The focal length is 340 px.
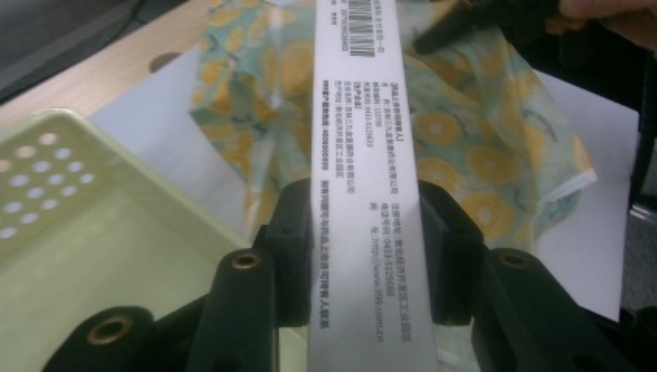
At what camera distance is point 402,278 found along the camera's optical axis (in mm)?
68

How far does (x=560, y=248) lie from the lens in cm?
30.4

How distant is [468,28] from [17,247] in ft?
1.226

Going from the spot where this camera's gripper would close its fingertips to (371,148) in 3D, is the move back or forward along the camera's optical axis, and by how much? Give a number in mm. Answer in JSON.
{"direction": "back", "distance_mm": 31}

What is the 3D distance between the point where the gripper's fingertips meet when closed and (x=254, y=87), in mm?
179

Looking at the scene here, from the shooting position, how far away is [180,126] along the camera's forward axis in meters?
0.332

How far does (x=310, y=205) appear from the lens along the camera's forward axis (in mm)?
76

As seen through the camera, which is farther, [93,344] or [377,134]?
[377,134]

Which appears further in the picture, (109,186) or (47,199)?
(109,186)

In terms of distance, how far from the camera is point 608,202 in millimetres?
337

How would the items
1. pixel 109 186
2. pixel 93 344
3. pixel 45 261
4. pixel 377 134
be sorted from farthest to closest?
pixel 109 186
pixel 45 261
pixel 377 134
pixel 93 344

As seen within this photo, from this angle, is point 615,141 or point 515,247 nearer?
point 515,247

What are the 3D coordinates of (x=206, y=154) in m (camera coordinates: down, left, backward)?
(-0.030, 0.114, -0.315)

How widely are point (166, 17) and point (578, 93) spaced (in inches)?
21.67

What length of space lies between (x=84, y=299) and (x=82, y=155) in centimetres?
10.5

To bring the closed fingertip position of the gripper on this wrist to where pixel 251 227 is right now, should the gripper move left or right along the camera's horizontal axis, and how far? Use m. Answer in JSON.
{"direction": "left", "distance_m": 0.070}

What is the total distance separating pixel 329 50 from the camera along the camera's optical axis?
9.8 cm

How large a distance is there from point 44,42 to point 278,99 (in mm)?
1649

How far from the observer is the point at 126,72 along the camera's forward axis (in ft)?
1.301

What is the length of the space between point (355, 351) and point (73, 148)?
0.886 feet

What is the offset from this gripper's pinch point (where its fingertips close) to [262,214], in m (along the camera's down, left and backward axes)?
(0.014, 0.061, -0.147)

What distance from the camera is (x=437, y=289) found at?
0.067 meters

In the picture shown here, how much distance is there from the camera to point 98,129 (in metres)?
0.219

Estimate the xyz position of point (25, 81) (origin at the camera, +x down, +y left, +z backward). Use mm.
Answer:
(-389, 1125, -1240)

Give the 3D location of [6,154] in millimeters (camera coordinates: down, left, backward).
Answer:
(-21, 207, -215)

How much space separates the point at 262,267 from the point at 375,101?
0.053m

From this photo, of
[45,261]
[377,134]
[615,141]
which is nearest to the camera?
[377,134]
